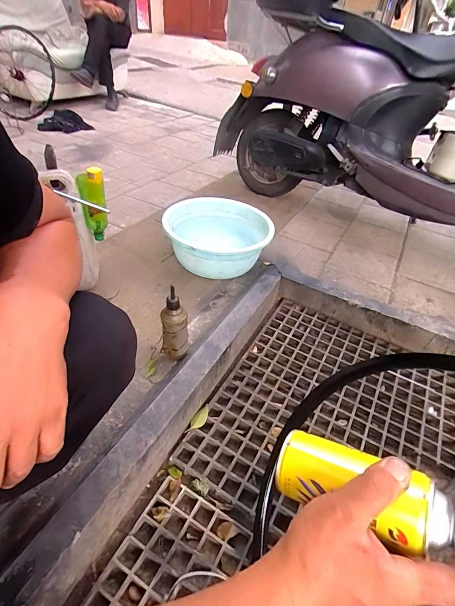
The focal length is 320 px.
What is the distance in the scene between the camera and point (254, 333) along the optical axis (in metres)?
0.997

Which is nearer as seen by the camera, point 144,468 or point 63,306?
point 63,306

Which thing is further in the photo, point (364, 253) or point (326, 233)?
point (326, 233)

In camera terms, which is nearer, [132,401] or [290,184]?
[132,401]

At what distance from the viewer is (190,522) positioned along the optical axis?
62.5 cm

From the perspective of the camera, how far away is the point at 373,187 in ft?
3.946

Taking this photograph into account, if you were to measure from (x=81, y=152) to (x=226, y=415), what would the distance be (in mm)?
1802

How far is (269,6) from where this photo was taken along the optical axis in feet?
3.937

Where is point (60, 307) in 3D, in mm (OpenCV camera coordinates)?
(-151, 4, 287)

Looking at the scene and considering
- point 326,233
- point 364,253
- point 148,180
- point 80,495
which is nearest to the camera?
point 80,495

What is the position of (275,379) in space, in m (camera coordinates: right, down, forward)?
(0.130, 0.210, 0.866)

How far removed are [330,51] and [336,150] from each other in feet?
1.042

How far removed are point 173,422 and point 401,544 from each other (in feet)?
1.613

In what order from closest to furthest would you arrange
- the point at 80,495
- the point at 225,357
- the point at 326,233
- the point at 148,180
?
the point at 80,495, the point at 225,357, the point at 326,233, the point at 148,180

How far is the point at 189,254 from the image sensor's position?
994mm

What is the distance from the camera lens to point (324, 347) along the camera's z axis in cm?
95.6

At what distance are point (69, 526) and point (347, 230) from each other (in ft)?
4.578

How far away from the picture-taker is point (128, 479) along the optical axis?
571 millimetres

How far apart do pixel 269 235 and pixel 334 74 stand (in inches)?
27.50

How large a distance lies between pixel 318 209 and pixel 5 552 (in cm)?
155.0

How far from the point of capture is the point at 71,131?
6.628 ft

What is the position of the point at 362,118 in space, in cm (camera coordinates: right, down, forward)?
(49.2, -67.4, 115.6)

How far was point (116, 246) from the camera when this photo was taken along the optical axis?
3.768ft
